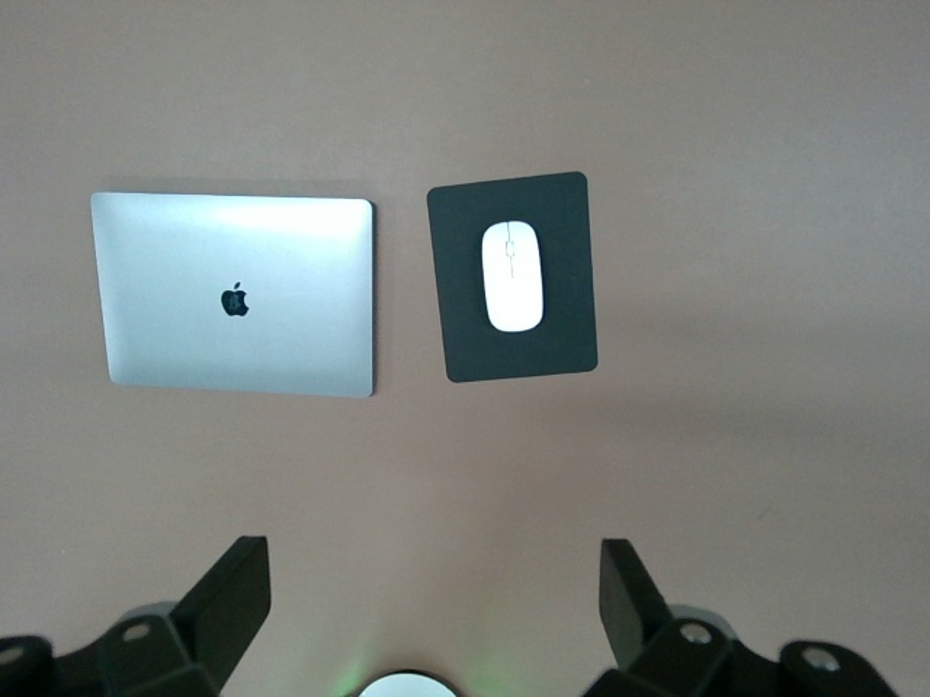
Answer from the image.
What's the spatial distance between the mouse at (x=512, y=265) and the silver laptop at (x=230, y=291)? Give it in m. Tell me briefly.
The straight-line distance between the mouse at (x=512, y=265) and the silver laptop at (x=230, y=291) is 0.31 metres.
